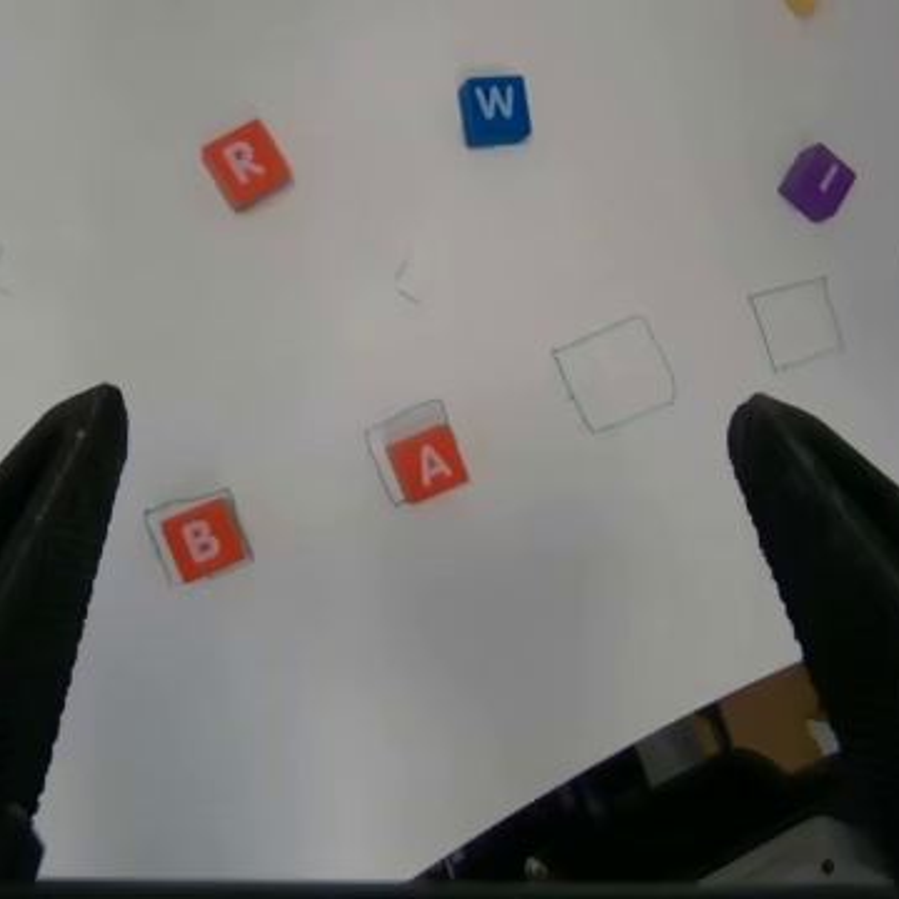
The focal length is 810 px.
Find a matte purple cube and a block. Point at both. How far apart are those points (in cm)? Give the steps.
Matte purple cube: pixel (820, 176), depth ≈ 43.5 cm
Block: pixel (243, 161), depth ≈ 36.3 cm
Offset in the image plane ≈ 30.3 cm
Depth offset = 43.5 - 36.3 = 7.2 cm
Straight-line distance = √(offset in the image plane² + depth offset²) = √(30.3² + 7.2²) = 31.1 cm
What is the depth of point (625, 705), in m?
0.420
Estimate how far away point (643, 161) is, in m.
0.428
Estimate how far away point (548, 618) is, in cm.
41.1
